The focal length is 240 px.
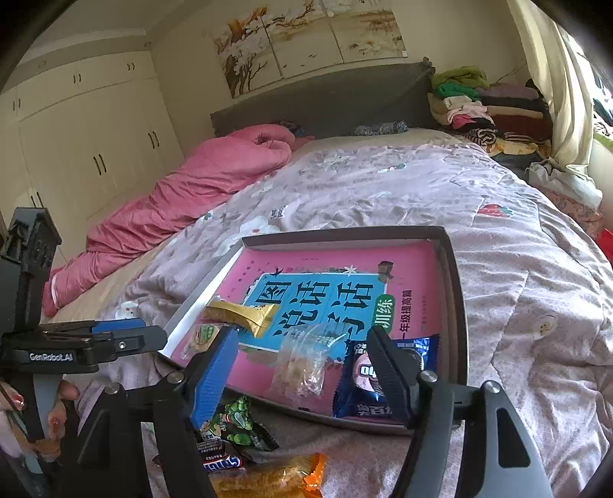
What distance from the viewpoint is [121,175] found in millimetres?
1746

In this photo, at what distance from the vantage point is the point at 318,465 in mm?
116

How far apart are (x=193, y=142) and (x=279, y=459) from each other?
3.035 metres

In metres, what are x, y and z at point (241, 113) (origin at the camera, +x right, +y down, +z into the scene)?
(-0.622, -1.541, 1.915)

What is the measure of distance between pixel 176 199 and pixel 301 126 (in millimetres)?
1466

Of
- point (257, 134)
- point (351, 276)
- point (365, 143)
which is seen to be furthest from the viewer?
point (365, 143)

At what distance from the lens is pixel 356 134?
5.070 feet

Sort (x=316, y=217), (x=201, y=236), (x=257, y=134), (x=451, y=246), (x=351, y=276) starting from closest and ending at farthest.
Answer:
(x=451, y=246), (x=351, y=276), (x=316, y=217), (x=201, y=236), (x=257, y=134)

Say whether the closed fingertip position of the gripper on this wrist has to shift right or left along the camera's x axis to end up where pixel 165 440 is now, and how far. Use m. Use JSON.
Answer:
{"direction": "left", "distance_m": 0.041}

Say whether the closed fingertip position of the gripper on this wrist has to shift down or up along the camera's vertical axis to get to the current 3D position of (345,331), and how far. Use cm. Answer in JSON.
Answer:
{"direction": "down", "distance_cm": 2.2}

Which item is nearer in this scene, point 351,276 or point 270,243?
point 351,276

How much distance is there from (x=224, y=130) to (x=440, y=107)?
201.5 centimetres

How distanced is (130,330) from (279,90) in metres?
2.311

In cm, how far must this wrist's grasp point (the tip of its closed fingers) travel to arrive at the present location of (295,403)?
7.5

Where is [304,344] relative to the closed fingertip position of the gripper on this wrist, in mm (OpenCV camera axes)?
(-1, 19, 35)

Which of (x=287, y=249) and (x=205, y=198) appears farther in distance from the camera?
(x=205, y=198)

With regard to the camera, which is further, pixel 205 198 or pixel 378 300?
pixel 205 198

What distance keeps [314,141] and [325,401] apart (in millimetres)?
1885

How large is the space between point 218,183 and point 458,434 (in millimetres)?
866

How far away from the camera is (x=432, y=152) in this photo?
66.7 centimetres

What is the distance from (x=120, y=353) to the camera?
117mm

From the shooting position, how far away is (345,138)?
5.020 feet

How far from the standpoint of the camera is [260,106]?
6.008 ft

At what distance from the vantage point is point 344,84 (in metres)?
1.502

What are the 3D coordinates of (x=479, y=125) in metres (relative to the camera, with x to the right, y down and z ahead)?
(1.100, -0.891, 0.950)

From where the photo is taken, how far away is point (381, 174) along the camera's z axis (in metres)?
0.580

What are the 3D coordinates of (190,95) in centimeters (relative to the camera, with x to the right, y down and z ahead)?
(-132.7, -201.9, 196.2)
